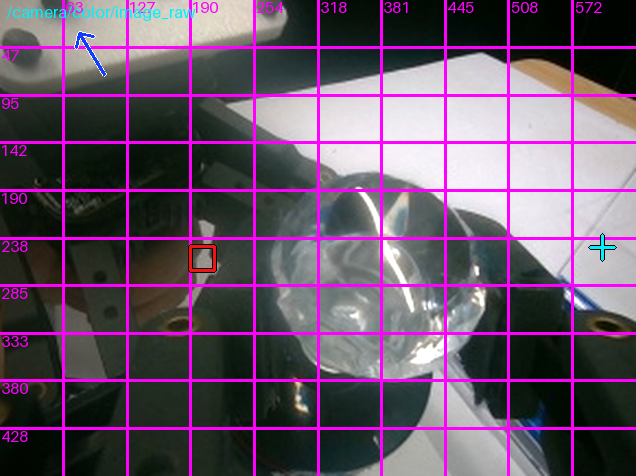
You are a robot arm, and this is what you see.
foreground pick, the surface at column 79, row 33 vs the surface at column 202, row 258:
surface at column 79, row 33
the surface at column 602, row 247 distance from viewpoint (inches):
12.2
